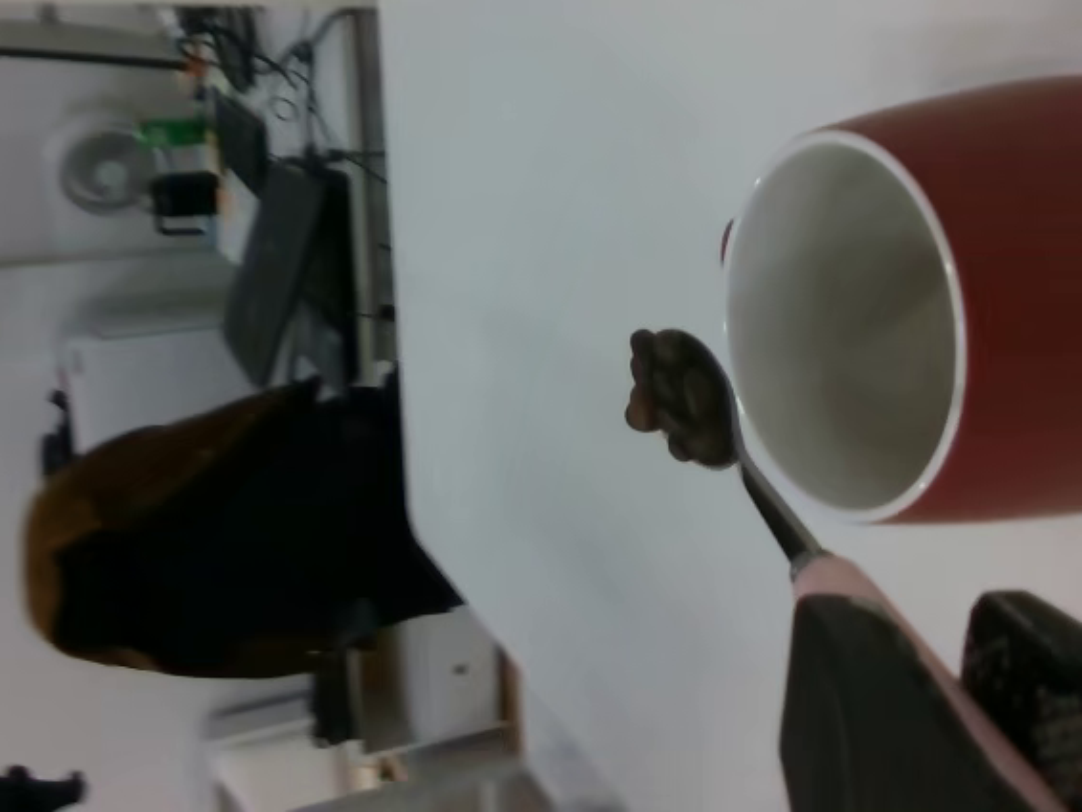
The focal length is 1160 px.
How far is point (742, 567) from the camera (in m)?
0.453
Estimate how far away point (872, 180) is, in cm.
23.7
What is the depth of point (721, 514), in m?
0.464
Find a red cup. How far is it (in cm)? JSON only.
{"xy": [904, 261], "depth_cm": 25.7}
